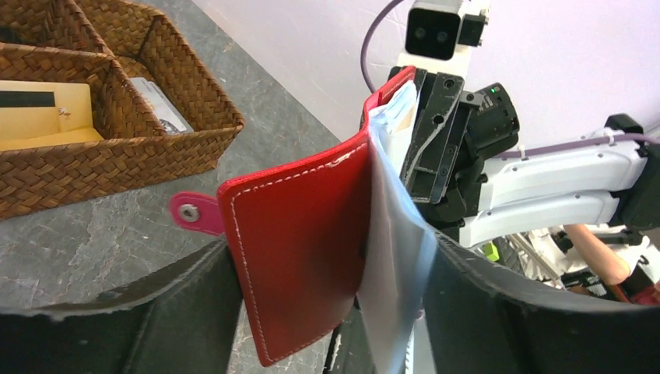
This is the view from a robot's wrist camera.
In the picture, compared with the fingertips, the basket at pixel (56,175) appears higher.
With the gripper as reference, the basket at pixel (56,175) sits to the left.
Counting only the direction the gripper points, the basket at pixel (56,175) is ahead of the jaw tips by 8.0 cm.
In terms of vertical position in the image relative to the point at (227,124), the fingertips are further down.
